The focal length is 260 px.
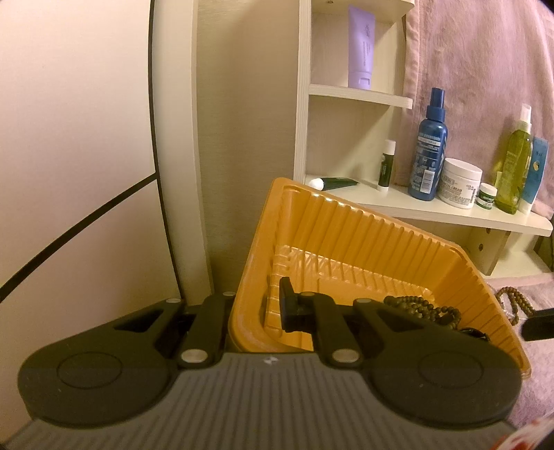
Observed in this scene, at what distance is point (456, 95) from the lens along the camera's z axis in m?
0.27

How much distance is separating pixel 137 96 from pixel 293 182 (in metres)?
0.24

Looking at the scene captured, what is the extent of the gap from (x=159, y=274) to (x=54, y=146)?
275mm

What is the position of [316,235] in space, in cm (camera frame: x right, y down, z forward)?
(5.0, 1.8, 27.5)

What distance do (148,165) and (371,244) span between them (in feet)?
1.04

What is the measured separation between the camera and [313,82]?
32.2 cm

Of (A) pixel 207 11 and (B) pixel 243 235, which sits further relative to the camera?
(B) pixel 243 235

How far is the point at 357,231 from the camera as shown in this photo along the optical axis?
27.2cm

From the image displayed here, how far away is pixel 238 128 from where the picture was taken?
14.60 inches

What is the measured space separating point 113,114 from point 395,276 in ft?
1.29

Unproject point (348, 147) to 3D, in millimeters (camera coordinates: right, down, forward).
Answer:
(113, -104, 354)

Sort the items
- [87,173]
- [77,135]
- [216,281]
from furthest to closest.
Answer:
[216,281]
[87,173]
[77,135]

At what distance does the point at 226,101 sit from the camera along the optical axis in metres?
0.35

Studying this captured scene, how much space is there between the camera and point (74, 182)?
0.21m

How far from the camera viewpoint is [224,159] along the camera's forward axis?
1.305ft

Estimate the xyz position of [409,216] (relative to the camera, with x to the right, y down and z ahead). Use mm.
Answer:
(173, -4, 289)

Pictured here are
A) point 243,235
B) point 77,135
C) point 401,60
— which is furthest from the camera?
point 243,235

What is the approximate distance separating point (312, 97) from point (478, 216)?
0.945 ft

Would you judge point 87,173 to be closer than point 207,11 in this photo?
Yes

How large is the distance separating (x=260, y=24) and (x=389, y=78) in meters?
0.20

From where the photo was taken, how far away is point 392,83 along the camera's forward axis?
29.7cm

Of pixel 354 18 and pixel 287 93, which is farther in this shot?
pixel 287 93

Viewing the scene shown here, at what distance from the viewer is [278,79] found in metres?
0.33
